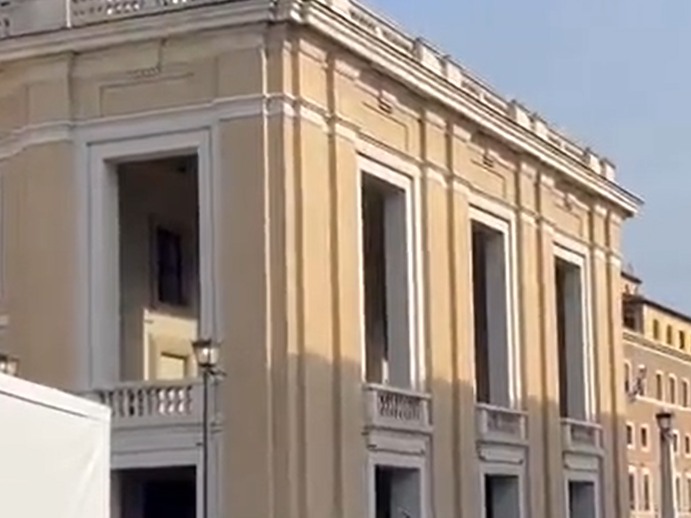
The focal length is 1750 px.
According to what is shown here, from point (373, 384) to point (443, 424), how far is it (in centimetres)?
226

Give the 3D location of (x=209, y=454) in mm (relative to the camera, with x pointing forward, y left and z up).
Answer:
(33687, 2595, -3748)

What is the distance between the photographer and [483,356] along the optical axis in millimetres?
45923

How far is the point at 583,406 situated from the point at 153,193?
15173mm

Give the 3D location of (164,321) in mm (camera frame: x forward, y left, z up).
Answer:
(41315, 4218, -1461)

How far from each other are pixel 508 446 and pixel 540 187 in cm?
810

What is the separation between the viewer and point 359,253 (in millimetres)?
37110

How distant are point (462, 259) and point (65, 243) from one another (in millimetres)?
10132

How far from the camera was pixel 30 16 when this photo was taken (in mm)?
37184

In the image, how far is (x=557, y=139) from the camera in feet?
161

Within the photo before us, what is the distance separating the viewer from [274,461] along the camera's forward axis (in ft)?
110

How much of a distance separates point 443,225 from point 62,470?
17.2m

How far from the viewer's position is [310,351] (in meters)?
34.5

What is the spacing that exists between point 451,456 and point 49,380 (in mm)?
9468

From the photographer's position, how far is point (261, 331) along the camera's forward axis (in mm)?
34025

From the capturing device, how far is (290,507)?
33235 millimetres

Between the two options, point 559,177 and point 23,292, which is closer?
point 23,292

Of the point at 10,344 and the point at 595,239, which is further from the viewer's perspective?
the point at 595,239

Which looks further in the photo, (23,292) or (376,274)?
(376,274)

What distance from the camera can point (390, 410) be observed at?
37440mm

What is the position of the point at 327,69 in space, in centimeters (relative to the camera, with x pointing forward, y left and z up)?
(3598, 35, 386)
